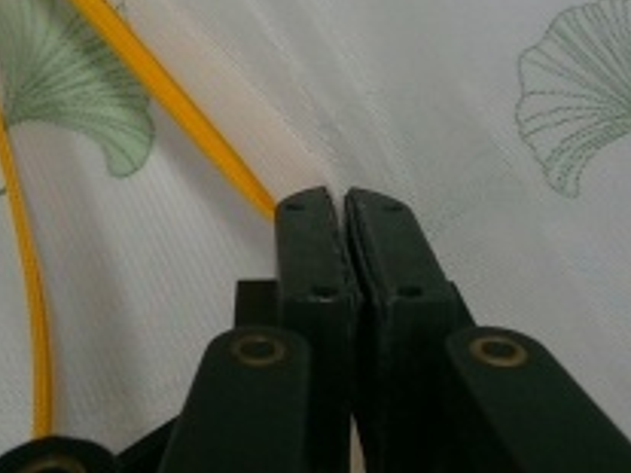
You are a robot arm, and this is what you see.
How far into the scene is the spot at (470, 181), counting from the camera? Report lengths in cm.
13.2
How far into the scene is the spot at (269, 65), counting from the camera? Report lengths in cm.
12.1
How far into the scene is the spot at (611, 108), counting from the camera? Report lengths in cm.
13.9
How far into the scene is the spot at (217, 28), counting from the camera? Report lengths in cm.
12.4
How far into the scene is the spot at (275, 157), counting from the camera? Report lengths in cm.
11.3
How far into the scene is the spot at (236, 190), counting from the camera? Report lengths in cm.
11.5
